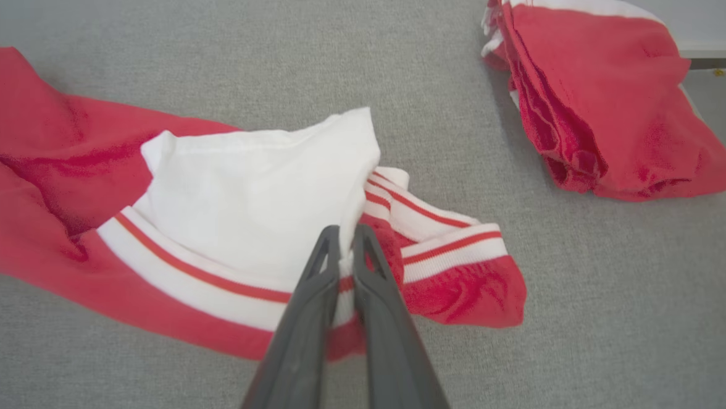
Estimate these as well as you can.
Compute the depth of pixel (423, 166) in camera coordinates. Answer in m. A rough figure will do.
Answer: About 0.21 m.
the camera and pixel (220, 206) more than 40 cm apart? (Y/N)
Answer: N
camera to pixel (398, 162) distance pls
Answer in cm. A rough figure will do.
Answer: Maybe 21 cm.
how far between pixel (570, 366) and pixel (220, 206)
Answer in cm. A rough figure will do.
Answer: Around 22 cm.
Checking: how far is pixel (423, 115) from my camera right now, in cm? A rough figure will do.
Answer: It's roughly 22 cm from the lens.
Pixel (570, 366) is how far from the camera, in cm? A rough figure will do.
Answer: Roughly 17 cm.
